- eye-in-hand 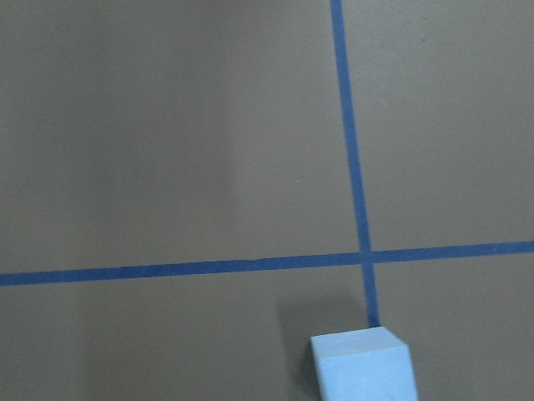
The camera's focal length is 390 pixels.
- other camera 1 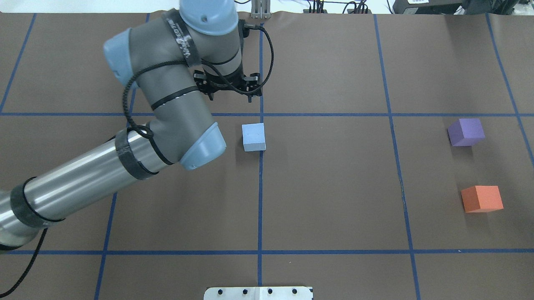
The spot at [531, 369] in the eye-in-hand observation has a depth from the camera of 31.5cm.
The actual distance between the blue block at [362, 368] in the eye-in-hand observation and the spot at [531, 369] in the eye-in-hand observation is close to 16.5cm.
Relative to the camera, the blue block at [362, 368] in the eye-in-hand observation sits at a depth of 25.8cm.
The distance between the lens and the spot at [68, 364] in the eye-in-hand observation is 31.8cm.
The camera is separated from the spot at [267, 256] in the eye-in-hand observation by 32.4cm.
